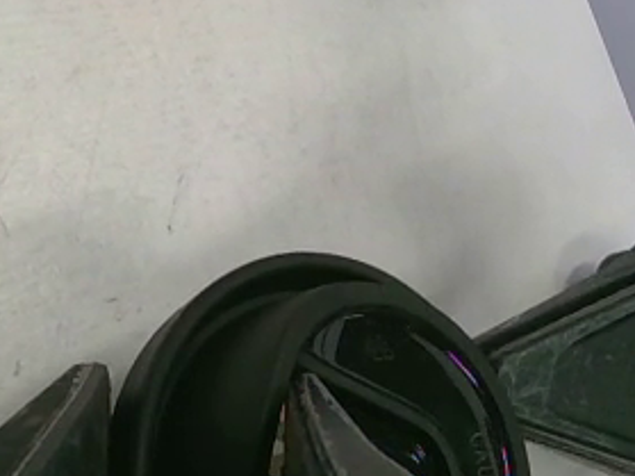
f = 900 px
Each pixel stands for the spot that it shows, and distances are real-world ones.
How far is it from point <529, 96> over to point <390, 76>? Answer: about 10.7 cm
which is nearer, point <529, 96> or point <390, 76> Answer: point <390, 76>
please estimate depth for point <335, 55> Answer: about 34.7 cm
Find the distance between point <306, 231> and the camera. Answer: about 31.1 cm
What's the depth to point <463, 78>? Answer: about 41.0 cm
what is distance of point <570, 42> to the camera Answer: about 49.6 cm
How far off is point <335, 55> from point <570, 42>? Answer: about 19.8 cm
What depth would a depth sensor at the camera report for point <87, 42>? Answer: about 26.1 cm
